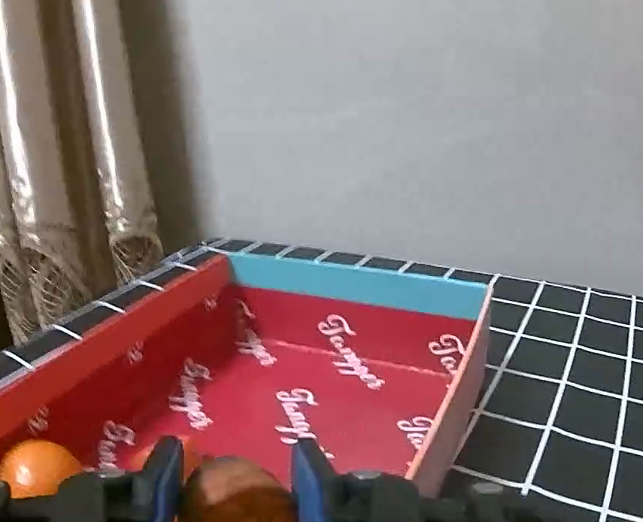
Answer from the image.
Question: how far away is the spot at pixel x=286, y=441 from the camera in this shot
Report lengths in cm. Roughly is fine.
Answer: About 26 centimeters

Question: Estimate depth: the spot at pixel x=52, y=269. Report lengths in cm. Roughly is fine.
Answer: About 58 centimeters

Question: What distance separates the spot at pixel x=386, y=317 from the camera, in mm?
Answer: About 320 millimeters

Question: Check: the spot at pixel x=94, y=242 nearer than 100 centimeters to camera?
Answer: Yes

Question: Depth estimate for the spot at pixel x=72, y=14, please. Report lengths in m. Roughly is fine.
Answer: About 0.55 meters

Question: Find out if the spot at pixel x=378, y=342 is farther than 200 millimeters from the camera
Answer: Yes

